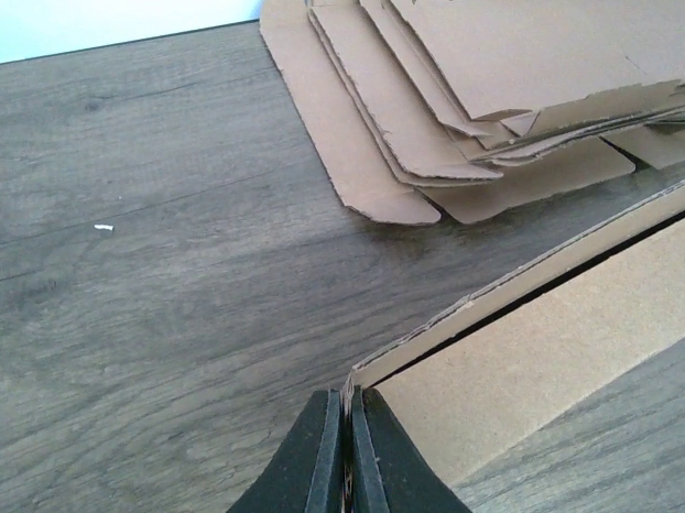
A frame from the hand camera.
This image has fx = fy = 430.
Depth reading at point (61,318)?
About 280 millimeters from the camera.
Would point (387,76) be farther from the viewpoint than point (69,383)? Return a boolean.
true
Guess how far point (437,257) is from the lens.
Point (437,257) sits about 310 millimeters away.
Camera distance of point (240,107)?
The depth is 394 millimeters.
